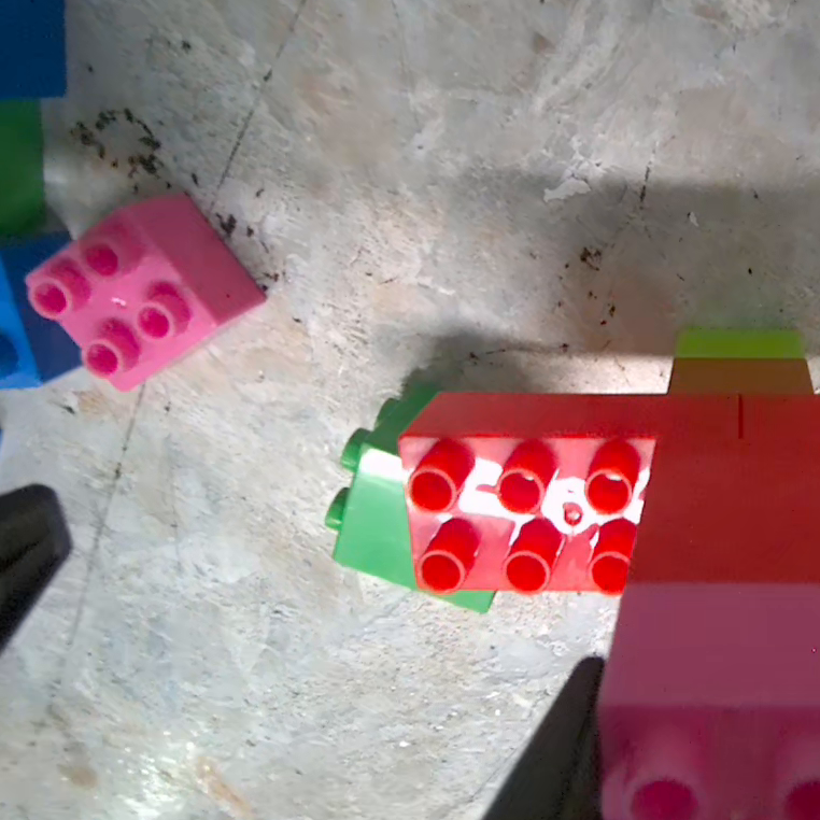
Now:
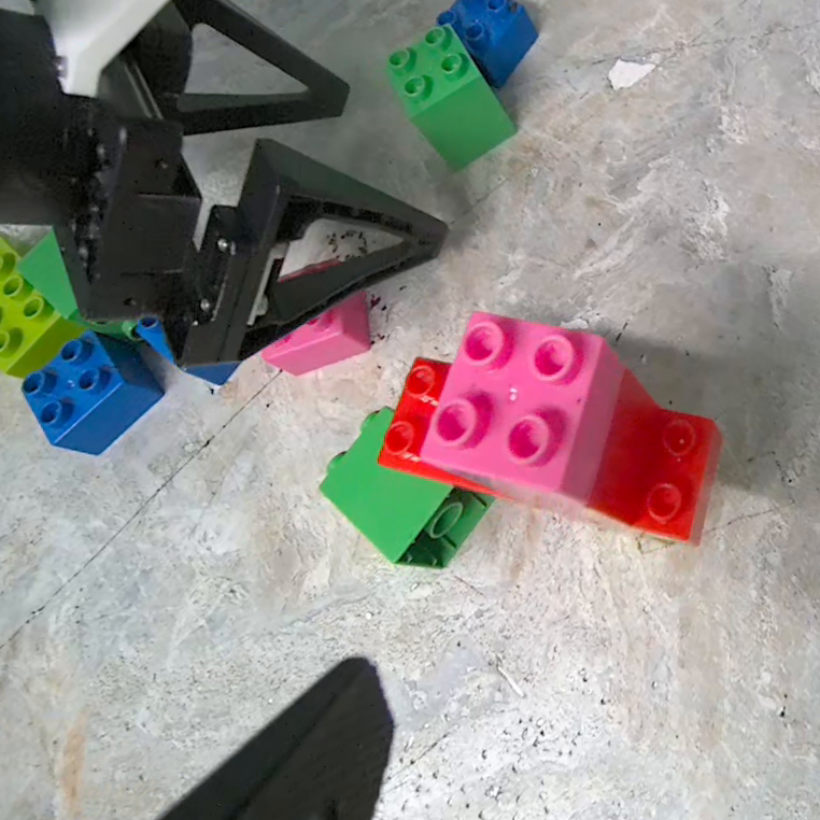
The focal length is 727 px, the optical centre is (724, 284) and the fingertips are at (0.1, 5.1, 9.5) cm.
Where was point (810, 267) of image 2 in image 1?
out of view
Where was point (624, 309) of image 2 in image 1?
[638, 146]
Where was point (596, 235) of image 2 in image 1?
[544, 23]
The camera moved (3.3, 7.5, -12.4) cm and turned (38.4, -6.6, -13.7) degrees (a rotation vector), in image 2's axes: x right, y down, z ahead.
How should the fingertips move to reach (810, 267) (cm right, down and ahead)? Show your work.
In image 1: out of view, so can't triangulate
Depth by eye ≈ 28.5 cm
Right of the camera = (x − centre x) × depth / focal length = (810 − 724) × 28.5 / 727 = 3.4 cm
Down from the camera = (y − centre y) × depth / focal length = (267 − 284) × 28.5 / 727 = -0.7 cm
From the fingertips = (right, down, depth) − fingertips = (3.4, -0.7, 28.5) − (0.1, 5.1, 9.5) = (3.3, -5.8, 19.0) cm
Would the fingertips close on that exact spot? no
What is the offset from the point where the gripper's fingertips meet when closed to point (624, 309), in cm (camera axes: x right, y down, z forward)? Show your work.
In image 1: (638, 146)
Lens distortion: small
Without the rotation = (638, 146) rotated by (-38.4, 6.6, 13.7) degrees = (695, 651)
Parallax in y = 651 − 309 = 342 px
Pixels from centre = 651 − 284 = 367 px
Depth = (focal length × move down − pixels from centre × move ahead) / parallax = (727 × 7.5 − 367 × (-12.4)) / 342 = (5452.5 − (-4550.8)) / 342 = 10003.3 / 342 = 29.2 cm
Right of the camera = (x − centre x) × depth / focal length = (624 − 724) × 29.2 / 727 = -4.0 cm
Down from the camera = (y − centre y) × depth / focal length = (309 − 284) × 29.2 / 727 = 1.0 cm
From the fingertips = (right, down, depth) − fingertips = (-4.0, 1.0, 29.2) − (0.1, 5.1, 9.5) = (-4.1, -4.1, 19.7) cm
Would the fingertips close on that exact spot? no
